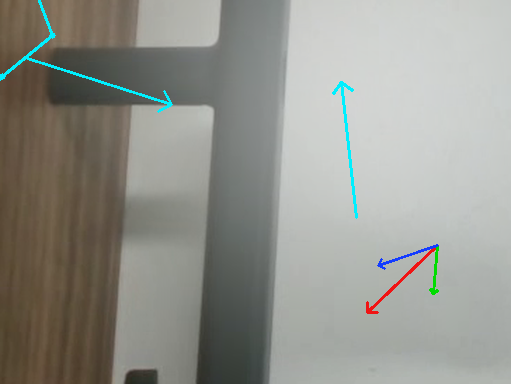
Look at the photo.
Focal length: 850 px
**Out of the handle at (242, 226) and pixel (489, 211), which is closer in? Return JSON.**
{"answer": "handle at (242, 226)"}

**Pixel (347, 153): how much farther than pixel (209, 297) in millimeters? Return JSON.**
{"answer_mm": 68}

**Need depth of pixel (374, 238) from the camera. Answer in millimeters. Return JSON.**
{"answer_mm": 250}

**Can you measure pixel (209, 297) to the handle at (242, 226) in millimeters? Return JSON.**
{"answer_mm": 17}

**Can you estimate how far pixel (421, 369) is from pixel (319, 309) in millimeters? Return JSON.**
{"answer_mm": 33}

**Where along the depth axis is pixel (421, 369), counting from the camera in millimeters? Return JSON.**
{"answer_mm": 241}

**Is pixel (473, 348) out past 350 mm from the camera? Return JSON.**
{"answer": false}

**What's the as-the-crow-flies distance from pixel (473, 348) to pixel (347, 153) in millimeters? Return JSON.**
{"answer_mm": 67}

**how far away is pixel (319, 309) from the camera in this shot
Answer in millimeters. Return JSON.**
{"answer_mm": 249}

